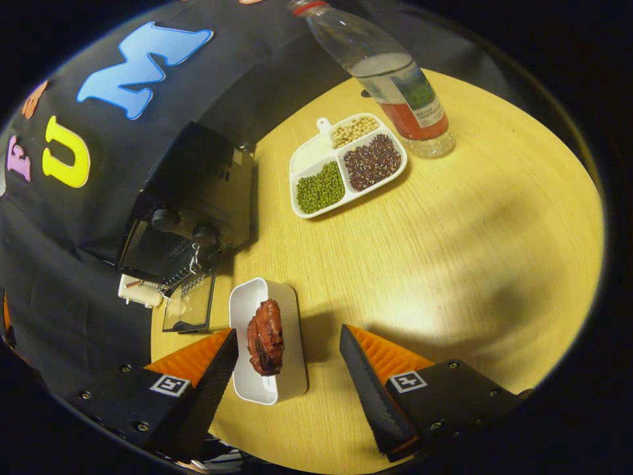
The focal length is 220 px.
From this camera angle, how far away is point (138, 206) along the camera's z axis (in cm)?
19.3

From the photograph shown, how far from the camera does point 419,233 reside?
16.5cm

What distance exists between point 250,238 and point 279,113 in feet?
1.068

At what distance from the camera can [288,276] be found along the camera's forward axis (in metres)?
0.239

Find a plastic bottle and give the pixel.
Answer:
[390,79]

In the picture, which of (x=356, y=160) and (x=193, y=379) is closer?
(x=193, y=379)

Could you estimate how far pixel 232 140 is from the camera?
0.428m

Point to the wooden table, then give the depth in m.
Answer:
[455,251], 0.140 m

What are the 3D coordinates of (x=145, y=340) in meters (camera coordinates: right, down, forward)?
(-0.816, 0.586, 0.657)

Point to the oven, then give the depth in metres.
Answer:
(185, 211), 0.225 metres

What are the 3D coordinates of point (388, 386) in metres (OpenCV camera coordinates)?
(0.036, 0.074, 0.067)

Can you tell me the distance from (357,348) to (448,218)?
0.133 metres

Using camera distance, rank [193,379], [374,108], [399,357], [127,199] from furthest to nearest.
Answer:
[127,199]
[374,108]
[399,357]
[193,379]

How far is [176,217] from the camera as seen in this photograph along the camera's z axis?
8.77 inches

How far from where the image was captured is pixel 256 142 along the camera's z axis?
1.482ft

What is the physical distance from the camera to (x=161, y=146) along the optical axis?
14.83 inches

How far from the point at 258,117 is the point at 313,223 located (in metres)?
0.341

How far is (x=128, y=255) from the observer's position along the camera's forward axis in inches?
11.23

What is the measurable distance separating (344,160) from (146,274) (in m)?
0.475

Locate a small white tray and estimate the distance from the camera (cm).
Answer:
(284, 376), 14.5 cm

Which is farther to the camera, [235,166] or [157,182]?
[235,166]

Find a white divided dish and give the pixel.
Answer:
(347,165)
